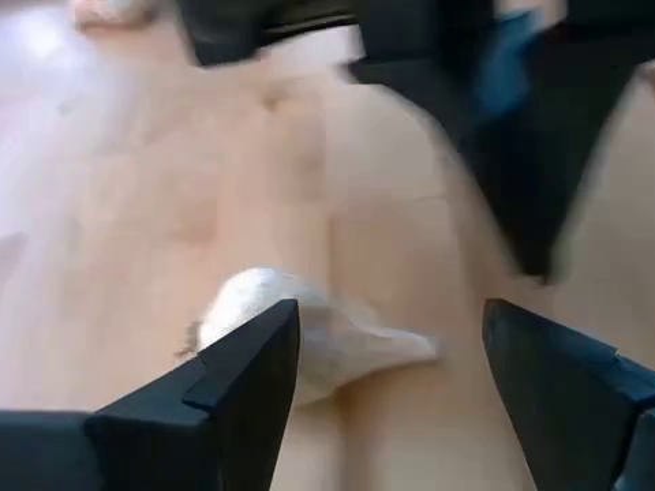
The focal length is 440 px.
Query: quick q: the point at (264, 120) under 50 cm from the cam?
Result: yes
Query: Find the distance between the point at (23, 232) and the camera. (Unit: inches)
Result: About 8.3 in.
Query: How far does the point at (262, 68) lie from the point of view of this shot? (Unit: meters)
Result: The camera is 0.247 m from the point at (262, 68).
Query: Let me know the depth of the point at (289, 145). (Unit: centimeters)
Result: I'd estimate 20.6 cm.
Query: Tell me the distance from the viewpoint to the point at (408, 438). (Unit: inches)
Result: I'd estimate 4.9 in.
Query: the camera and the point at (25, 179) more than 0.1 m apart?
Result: yes
